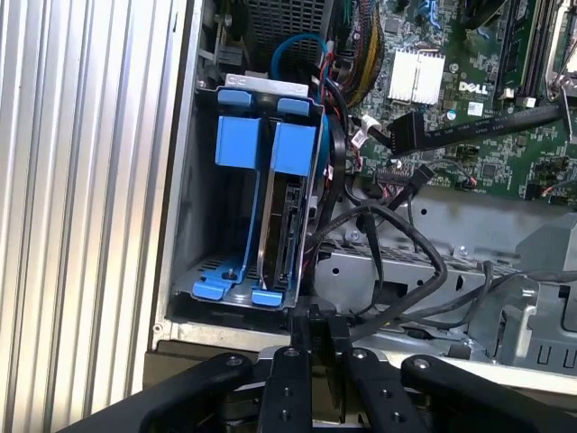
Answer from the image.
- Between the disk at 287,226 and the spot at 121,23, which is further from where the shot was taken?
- The spot at 121,23.
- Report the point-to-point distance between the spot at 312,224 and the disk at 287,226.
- Approximately 53 millimetres.
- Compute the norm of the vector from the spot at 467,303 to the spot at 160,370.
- Approximately 200 millimetres.
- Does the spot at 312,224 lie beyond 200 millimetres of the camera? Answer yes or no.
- Yes.
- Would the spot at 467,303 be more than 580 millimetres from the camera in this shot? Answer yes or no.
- No.
